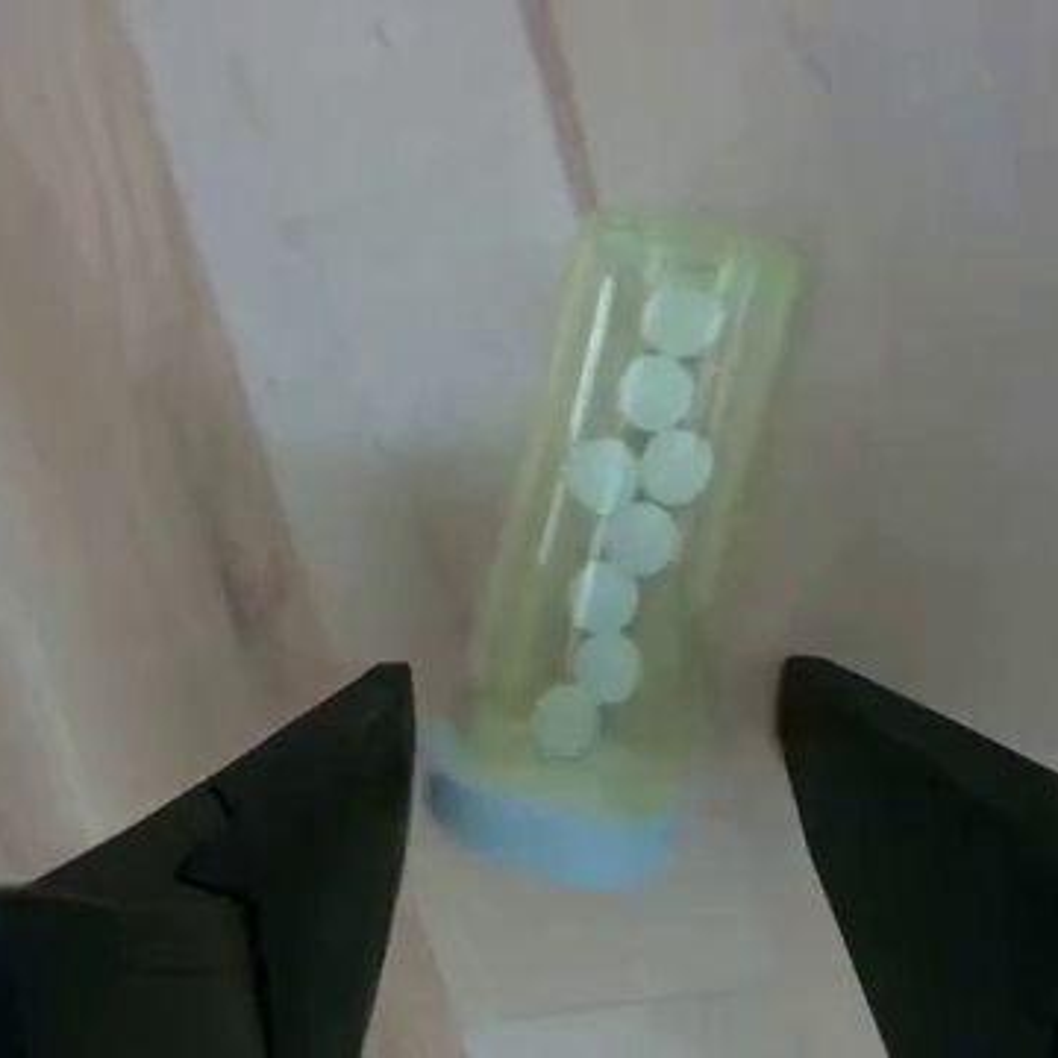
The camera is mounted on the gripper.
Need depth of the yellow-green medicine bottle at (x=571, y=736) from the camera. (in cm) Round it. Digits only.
11

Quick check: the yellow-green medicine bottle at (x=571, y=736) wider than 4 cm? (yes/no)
No

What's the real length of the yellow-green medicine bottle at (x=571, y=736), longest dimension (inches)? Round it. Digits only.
3

